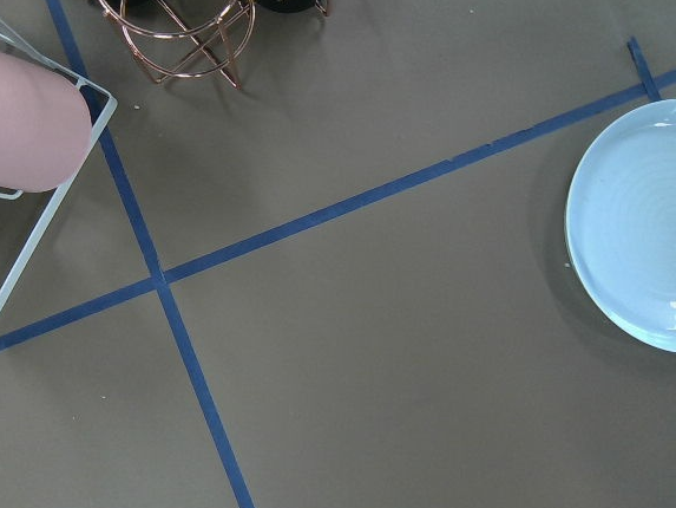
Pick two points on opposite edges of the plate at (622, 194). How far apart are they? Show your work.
True size ≈ 15.0 cm
Opposite edges: (620, 118), (620, 326)
Size in the image = 326 - 118 = 208 px
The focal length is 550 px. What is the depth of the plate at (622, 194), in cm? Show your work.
Distance = focal length × true size / size in the image = 550 × 15.0 / 208 = 39.7 cm
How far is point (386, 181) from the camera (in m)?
0.408
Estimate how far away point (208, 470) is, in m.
0.393
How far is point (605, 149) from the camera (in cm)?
40.4
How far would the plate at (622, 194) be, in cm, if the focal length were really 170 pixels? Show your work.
Distance = focal length × true size / size in the image = 170 × 15.0 / 208 = 12.3 cm
